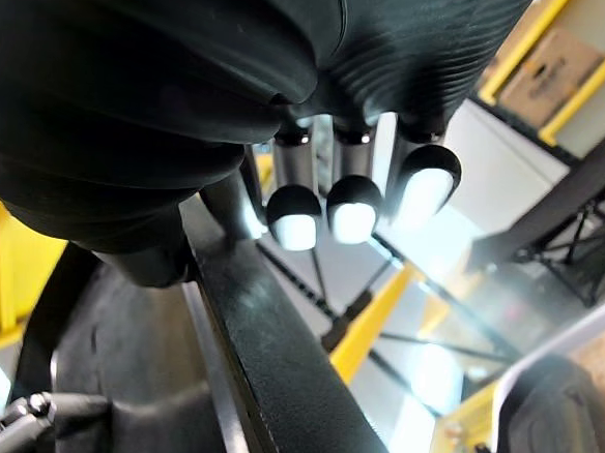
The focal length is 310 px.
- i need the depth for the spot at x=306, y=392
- 3.7 inches.
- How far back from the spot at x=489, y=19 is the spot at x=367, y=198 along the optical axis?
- 2.0 inches.
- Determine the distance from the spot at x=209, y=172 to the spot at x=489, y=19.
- 2.5 inches.
